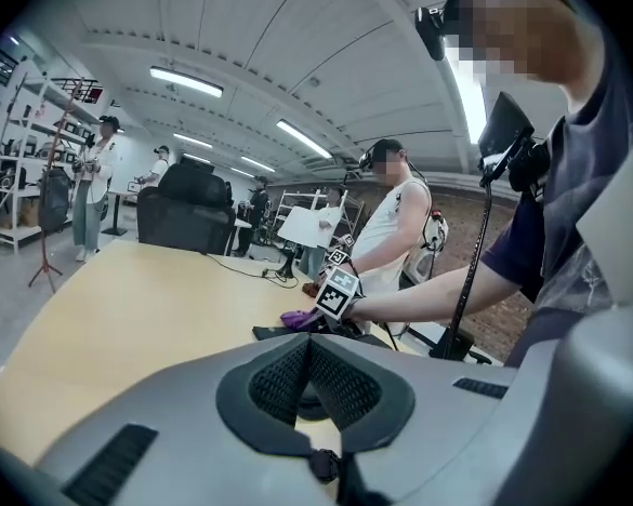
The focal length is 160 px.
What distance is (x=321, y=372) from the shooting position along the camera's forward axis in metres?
0.089

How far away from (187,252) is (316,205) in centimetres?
360.9

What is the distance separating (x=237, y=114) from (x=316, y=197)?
258.8 centimetres

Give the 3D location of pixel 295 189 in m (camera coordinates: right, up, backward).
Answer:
(-0.642, 2.020, -4.988)

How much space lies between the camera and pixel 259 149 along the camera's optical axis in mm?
4189

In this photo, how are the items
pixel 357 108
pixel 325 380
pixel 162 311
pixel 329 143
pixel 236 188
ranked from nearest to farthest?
1. pixel 325 380
2. pixel 162 311
3. pixel 357 108
4. pixel 329 143
5. pixel 236 188

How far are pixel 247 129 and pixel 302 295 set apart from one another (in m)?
4.303

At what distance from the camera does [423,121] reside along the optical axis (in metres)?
1.629

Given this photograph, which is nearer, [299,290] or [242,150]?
[299,290]

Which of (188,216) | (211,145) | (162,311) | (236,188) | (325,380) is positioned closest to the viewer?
(325,380)

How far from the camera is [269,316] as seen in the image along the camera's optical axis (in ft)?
1.509

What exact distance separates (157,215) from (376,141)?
322.9cm

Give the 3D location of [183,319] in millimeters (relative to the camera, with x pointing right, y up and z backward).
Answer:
(-305, -154, -295)

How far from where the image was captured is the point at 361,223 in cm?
350.0

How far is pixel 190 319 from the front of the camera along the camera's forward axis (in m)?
0.308

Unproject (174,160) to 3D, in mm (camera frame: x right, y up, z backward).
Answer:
(-4706, 3158, -3972)

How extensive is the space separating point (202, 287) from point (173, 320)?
0.187 metres

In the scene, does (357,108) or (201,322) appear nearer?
(201,322)

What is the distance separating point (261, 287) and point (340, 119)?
2.940 m

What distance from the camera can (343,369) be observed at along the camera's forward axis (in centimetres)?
7.4

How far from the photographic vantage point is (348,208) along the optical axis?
145.45 inches

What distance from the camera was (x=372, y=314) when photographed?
32.0 centimetres
